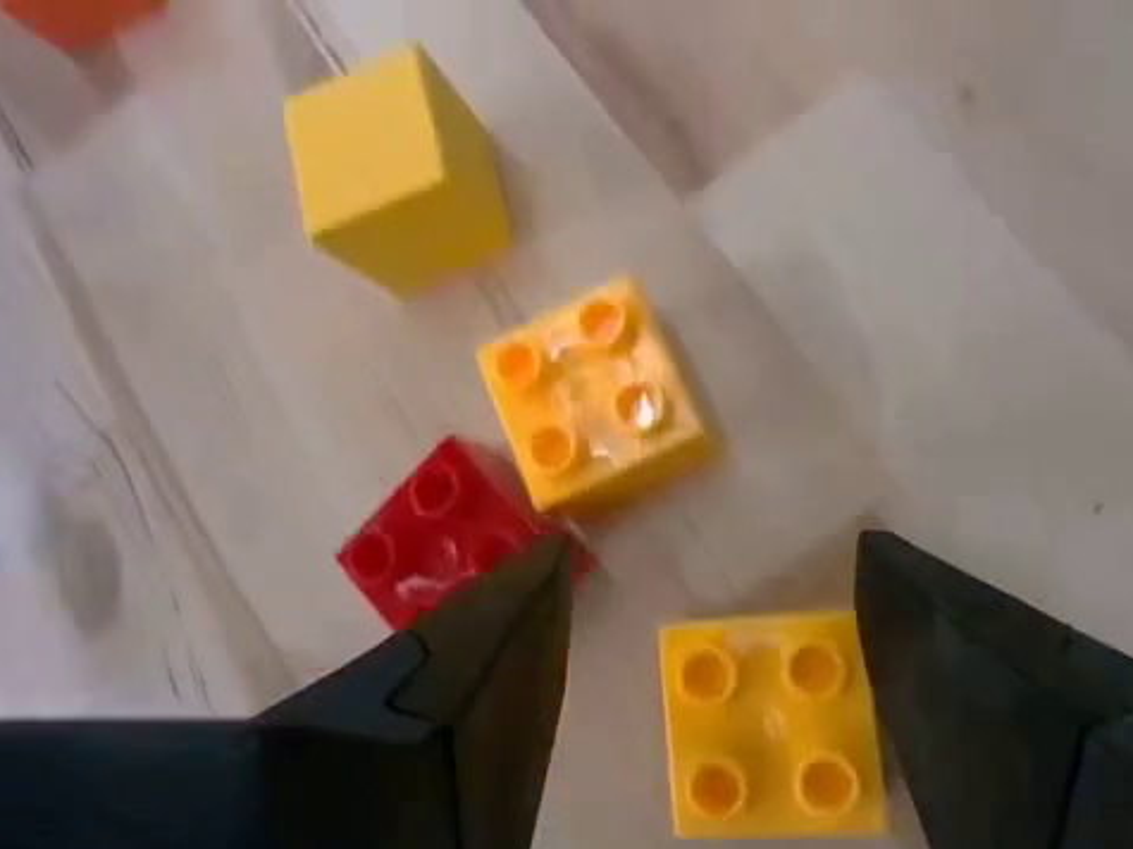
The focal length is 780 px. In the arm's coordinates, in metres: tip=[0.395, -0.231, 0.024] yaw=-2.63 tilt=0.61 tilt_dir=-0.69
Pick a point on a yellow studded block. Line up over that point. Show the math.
Yellow studded block: pixel (769, 723)
Spot straight below the gripper: (751, 578)
Offset right in the picture ≈ 0.005 m
Offset up in the picture ≈ -0.022 m
Picture right, in the arm's axes = (cos(yaw), sin(yaw)) = (cos(-2.63), sin(-2.63)) = (-0.872, -0.490)
Picture up, in the arm's axes = (-sin(yaw), cos(yaw)) = (0.490, -0.872)
Move = offset right × picture right + offset up × picture up = 0.005 × (-0.872, -0.490) + (-0.022) × (0.490, -0.872) = (-0.015, 0.017) m
Goal = tip + move = (0.395, -0.231) + (-0.015, 0.017) = (0.380, -0.214) m
Length of the move = √((-0.015)² + 0.017²) = 0.023 m
Lined up already (within 0.02 m)? 0.023 ≥ 0.02, so no
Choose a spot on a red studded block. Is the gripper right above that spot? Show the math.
Red studded block: pixel (437, 537)
Spot straight below the gripper: (751, 578)
Offset right in the picture ≈ -0.052 m
Offset up in the picture ≈ 0.006 m
Picture right, in the arm's axes = (cos(yaw), sin(yaw)) = (cos(-2.63), sin(-2.63)) = (-0.872, -0.490)
Picture up, in the arm's axes = (-sin(yaw), cos(yaw)) = (0.490, -0.872)
Move = offset right × picture right + offset up × picture up = -0.052 × (-0.872, -0.490) + 0.006 × (0.490, -0.872) = (0.048, 0.020) m
Goal = tip + move = (0.395, -0.231) + (0.048, 0.020) = (0.443, -0.211) m
Length of the move = √(0.048² + 0.020²) = 0.052 m
Lined up (within 0.02 m)? 0.052 ≥ 0.02, so no
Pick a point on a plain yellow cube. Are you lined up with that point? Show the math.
Plain yellow cube: pixel (394, 163)
Spot straight below the gripper: (751, 578)
Offset right in the picture ≈ -0.058 m
Offset up in the picture ≈ 0.073 m
Picture right, in the arm's axes = (cos(yaw), sin(yaw)) = (cos(-2.63), sin(-2.63)) = (-0.872, -0.490)
Picture up, in the arm's axes = (-sin(yaw), cos(yaw)) = (0.490, -0.872)
Move = offset right × picture right + offset up × picture up = -0.058 × (-0.872, -0.490) + 0.073 × (0.490, -0.872) = (0.086, -0.035) m
Goal = tip + move = (0.395, -0.231) + (0.086, -0.035) = (0.481, -0.266) m
Length of the move = √(0.086² + (-0.035)²) = 0.093 m
Lined up (within 0.02 m)? 0.093 ≥ 0.02, so no
